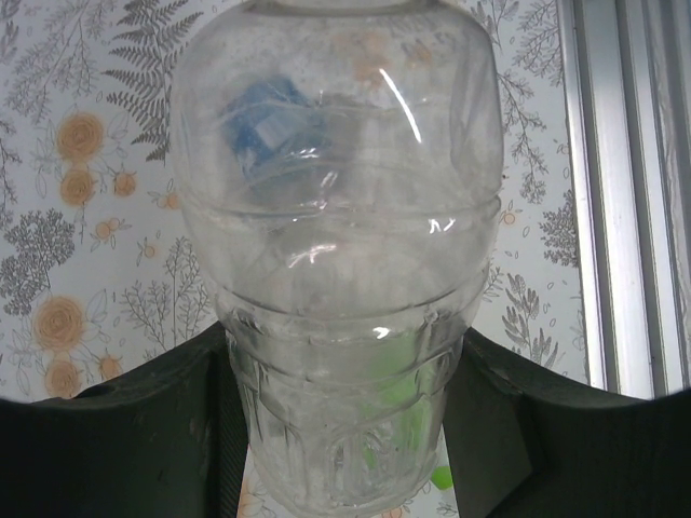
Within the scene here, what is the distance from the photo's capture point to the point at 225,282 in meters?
0.30

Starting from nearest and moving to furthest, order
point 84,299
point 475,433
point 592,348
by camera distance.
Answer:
point 475,433
point 592,348
point 84,299

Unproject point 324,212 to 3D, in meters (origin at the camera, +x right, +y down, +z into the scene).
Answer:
(-0.012, -0.033, 0.292)

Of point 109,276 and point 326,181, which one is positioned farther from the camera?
point 109,276

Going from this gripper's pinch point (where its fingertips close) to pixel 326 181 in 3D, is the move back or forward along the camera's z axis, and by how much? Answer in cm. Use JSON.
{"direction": "forward", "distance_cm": 14.6}

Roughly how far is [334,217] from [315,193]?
2.1 cm

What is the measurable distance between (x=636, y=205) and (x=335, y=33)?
0.25 metres

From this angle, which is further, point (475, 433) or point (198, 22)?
point (198, 22)

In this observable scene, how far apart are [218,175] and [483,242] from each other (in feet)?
0.63

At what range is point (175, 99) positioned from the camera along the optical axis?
329mm

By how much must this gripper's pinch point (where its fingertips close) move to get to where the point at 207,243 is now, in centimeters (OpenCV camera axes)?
(-9.7, -3.1, 15.2)

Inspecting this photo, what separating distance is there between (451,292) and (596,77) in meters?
0.19

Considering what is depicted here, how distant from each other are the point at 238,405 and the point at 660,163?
32.2 centimetres

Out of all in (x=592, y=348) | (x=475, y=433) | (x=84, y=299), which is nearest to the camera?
(x=475, y=433)

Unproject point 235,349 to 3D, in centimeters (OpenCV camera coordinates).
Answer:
(-2.9, 2.5, 11.6)

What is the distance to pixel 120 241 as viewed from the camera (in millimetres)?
321

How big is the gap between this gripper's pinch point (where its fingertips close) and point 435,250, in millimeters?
157

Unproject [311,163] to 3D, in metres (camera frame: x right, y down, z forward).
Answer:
(-0.021, -0.067, 0.295)

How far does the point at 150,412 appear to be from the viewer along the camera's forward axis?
0.07 m

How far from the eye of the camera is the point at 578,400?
0.07 m

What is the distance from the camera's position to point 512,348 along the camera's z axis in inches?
11.22

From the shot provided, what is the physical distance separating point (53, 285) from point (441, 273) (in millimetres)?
291

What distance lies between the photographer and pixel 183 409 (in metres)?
0.08

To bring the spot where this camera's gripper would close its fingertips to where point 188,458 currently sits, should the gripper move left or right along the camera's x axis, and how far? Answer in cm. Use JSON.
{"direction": "left", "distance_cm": 3.2}

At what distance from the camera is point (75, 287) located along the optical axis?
0.32m

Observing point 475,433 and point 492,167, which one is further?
point 492,167

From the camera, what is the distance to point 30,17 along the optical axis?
1.153 feet
